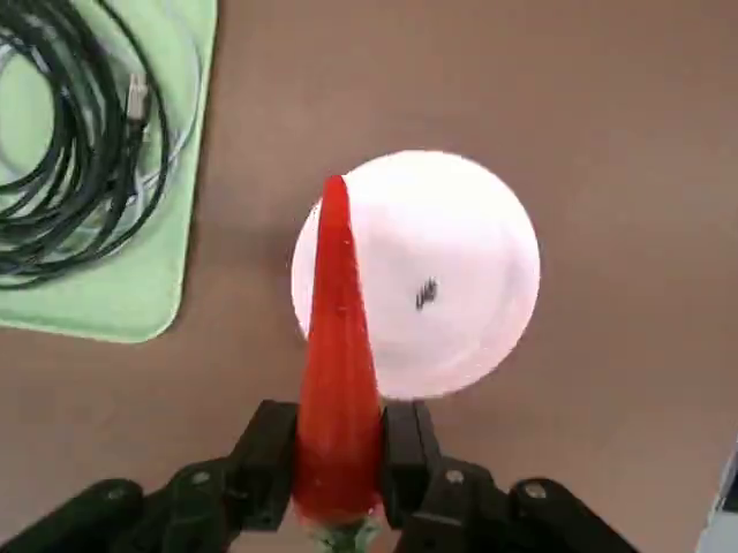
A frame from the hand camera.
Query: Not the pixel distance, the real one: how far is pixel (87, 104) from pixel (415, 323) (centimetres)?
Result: 26.9 centimetres
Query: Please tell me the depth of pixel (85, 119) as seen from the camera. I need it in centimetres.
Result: 28.5 centimetres
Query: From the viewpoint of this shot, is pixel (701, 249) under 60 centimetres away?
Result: yep
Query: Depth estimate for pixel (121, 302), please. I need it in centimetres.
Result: 32.0 centimetres
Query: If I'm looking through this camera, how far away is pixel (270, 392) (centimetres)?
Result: 34.6 centimetres
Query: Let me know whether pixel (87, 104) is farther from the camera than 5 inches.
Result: yep
